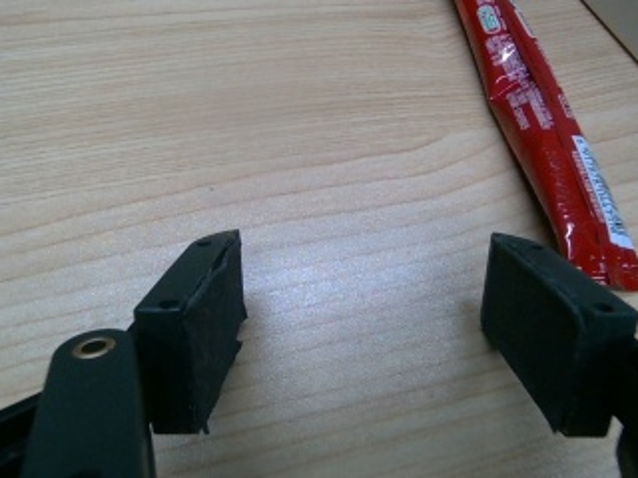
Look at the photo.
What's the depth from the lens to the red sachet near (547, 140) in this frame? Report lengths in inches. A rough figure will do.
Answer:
around 5 inches
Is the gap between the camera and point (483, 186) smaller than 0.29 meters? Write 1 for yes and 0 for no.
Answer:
1
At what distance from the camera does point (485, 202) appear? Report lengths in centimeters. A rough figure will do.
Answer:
around 13 centimeters
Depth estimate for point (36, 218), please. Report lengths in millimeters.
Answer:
around 122 millimeters
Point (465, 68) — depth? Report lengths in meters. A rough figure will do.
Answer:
around 0.15 meters
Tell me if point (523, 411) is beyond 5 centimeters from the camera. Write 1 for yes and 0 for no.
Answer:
1
